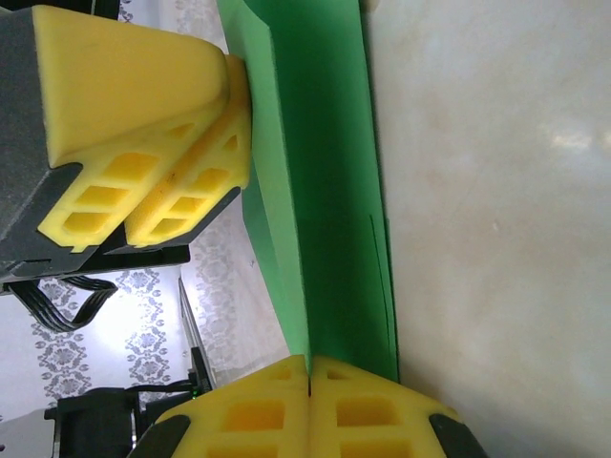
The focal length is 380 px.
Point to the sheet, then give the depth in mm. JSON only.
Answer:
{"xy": [325, 191], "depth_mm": 91}

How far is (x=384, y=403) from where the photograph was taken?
0.230ft

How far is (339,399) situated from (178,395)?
409mm

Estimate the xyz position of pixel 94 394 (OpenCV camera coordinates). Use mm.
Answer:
(-211, 162, 372)

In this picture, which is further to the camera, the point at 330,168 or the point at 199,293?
the point at 199,293

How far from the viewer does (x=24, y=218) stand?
0.272ft

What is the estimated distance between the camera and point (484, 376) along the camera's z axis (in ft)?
0.201

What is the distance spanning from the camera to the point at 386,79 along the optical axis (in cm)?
7.6

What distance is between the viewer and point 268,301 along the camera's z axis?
0.171 m

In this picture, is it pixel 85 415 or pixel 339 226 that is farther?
pixel 85 415

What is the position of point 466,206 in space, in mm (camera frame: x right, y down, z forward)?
(26, -4, 61)

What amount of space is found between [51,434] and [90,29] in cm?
39.5

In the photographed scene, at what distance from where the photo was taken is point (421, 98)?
0.222 ft

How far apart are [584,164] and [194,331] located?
55.4 cm

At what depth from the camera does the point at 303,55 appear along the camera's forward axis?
0.282 feet

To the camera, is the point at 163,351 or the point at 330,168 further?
the point at 163,351

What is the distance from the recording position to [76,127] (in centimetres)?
7.4

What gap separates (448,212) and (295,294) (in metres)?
0.039
